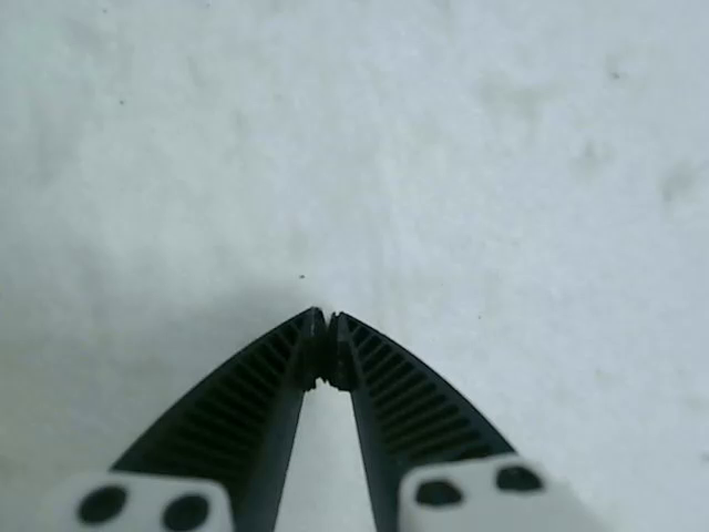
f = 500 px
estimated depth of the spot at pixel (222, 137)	5.1 inches
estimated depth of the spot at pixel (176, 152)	5.0 inches
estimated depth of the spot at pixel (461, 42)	5.6 inches
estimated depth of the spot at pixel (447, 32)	5.6 inches
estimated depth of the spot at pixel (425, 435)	3.4 inches
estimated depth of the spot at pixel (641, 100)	6.0 inches
